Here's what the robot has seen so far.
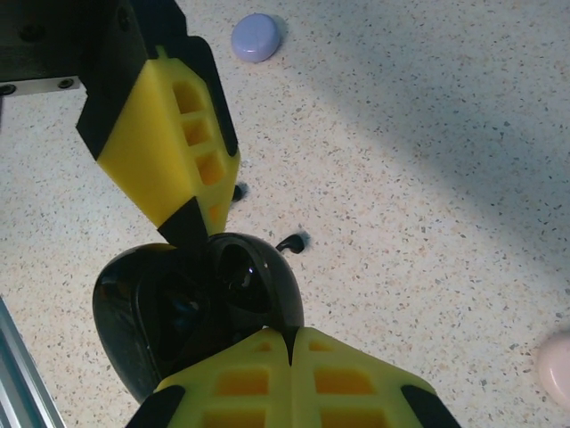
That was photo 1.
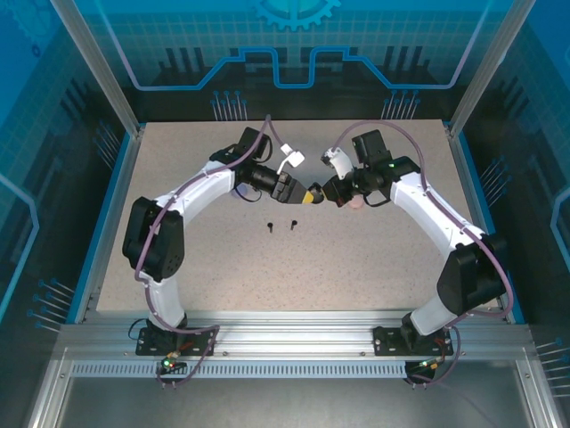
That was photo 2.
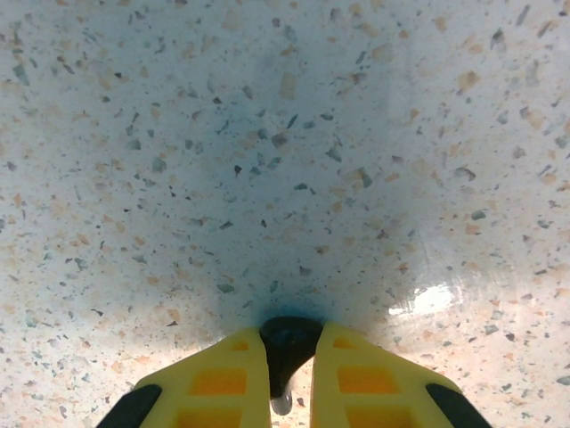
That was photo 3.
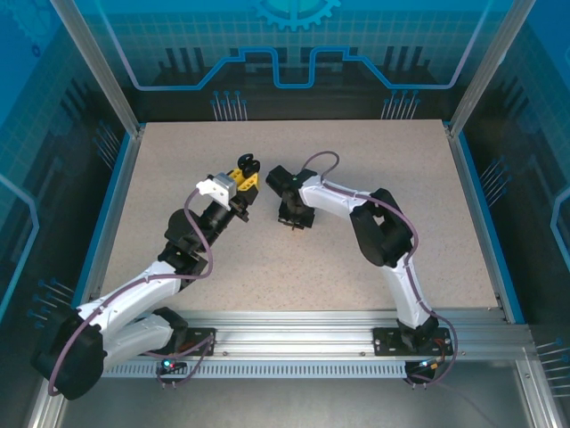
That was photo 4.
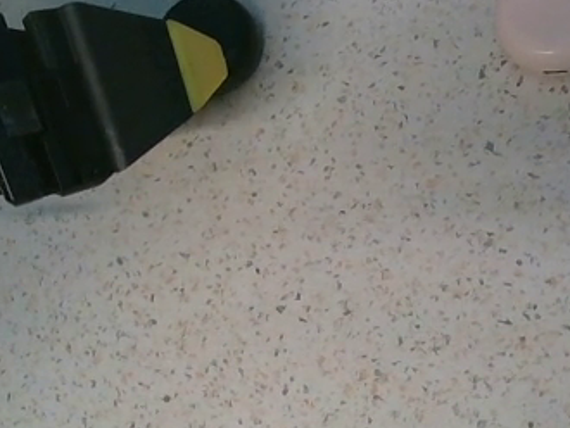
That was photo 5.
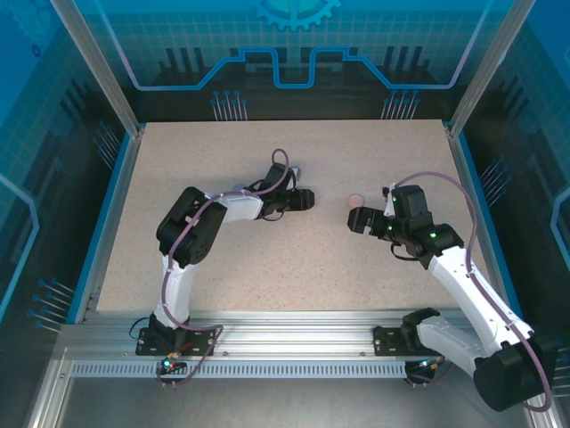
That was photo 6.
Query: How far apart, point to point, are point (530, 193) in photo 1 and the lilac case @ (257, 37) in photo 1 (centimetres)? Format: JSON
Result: {"result_cm": 27.0}
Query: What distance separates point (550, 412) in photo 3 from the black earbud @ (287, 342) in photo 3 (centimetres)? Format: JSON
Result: {"result_cm": 7.8}
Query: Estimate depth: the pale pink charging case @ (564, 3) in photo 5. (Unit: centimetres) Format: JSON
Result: {"result_cm": 23.4}
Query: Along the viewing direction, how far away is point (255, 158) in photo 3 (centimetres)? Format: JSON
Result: {"result_cm": 8.0}
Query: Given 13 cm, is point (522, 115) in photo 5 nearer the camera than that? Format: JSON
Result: {"result": false}
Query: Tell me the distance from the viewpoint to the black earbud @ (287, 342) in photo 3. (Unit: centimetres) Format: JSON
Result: {"result_cm": 8.3}
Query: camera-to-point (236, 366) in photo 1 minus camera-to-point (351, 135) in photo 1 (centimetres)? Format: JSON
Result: {"result_cm": -23.2}
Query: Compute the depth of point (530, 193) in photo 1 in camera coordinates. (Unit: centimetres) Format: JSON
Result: {"result_cm": 25.5}
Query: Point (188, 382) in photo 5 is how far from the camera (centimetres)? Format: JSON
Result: {"result_cm": 30.8}
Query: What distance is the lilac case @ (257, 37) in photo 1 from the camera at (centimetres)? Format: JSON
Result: {"result_cm": 33.2}
